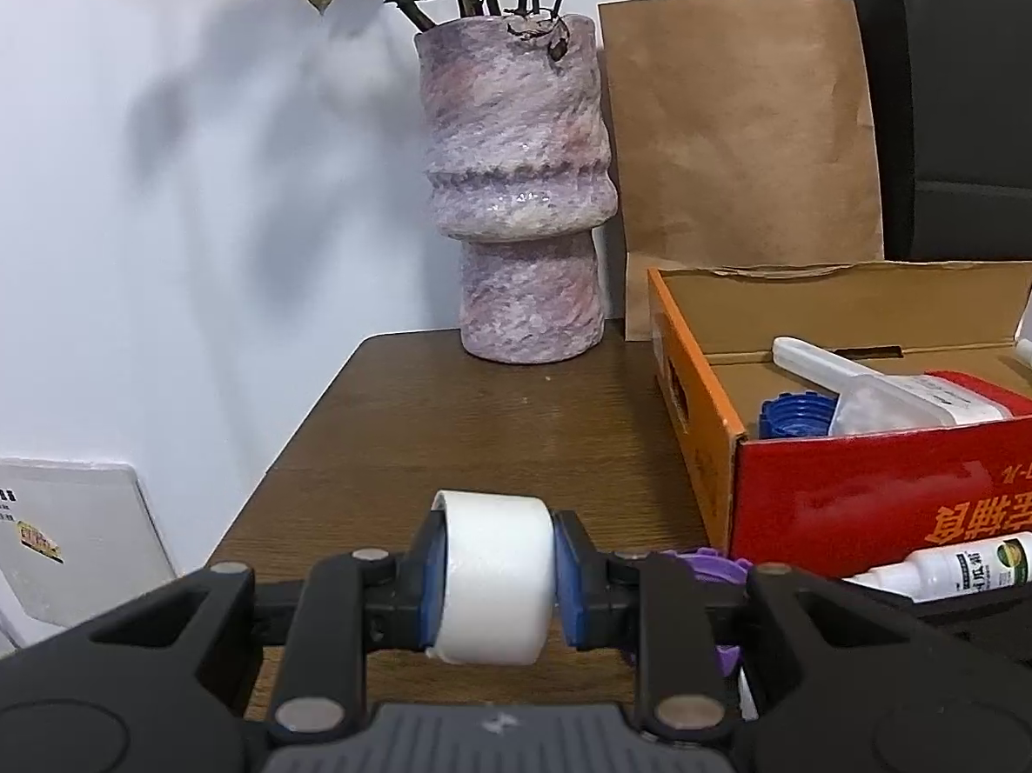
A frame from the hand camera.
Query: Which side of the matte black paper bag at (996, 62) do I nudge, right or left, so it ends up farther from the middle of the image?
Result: left
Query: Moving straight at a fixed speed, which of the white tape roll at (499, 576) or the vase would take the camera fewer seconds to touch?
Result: the white tape roll
